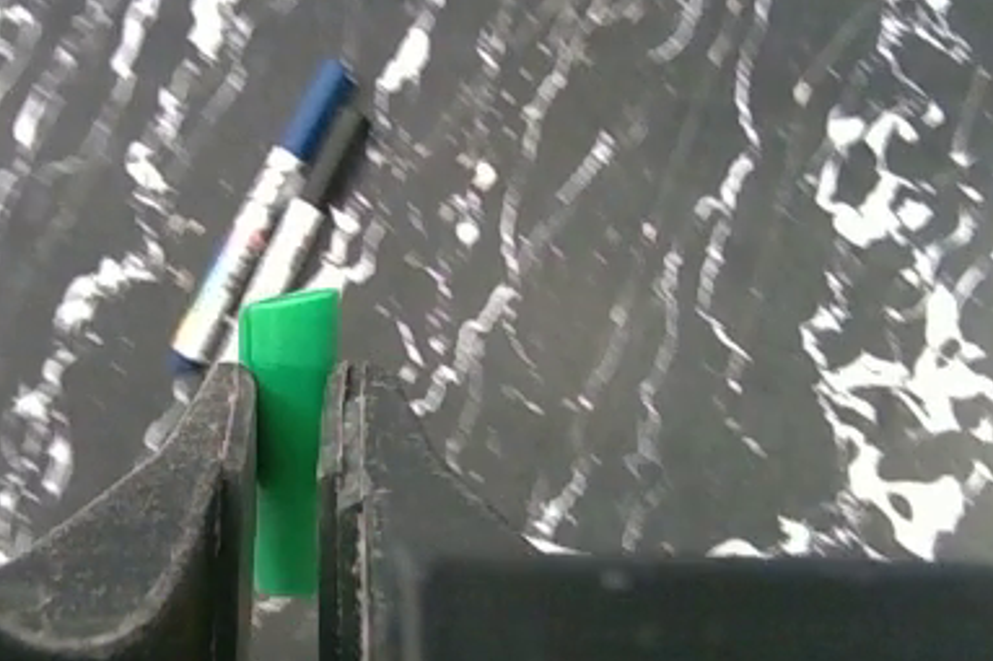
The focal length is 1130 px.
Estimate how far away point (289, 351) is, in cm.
14.1
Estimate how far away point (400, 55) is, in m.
0.449
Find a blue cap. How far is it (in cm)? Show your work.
Location: (327, 92)
Endpoints: (293, 154), (343, 67)
Span in the image = √((343 − 293)² + (154 − 67)²) = 100 px
Actual span ≈ 4.1 cm
Depth = focal length × actual span / span in the image = 1130 × 4.1 / 100 = 46.3 cm
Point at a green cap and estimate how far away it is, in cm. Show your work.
Location: (291, 325)
Endpoints: (289, 296), (289, 594)
Span in the image = 594 − 296 = 298 px
Actual span ≈ 3.7 cm
Depth = focal length × actual span / span in the image = 1130 × 3.7 / 298 = 14.0 cm
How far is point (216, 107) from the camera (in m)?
0.506
